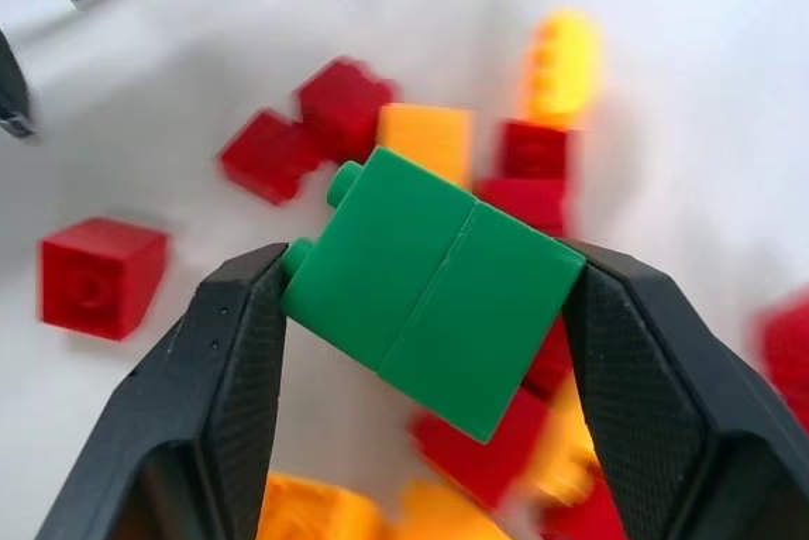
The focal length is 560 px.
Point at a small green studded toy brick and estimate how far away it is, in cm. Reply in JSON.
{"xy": [422, 281], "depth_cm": 8.9}
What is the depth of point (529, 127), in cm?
18.3
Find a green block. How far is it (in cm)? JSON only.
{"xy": [465, 348], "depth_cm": 8.8}
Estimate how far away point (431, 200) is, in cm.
9.1
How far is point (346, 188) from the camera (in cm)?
10.1
